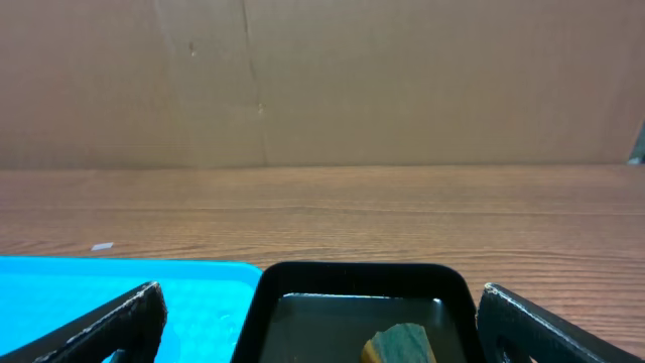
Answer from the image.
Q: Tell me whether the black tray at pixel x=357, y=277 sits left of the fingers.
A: No.
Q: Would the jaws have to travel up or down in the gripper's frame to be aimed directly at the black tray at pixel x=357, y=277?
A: Down.
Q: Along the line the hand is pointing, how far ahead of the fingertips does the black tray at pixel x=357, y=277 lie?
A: 18.4cm.
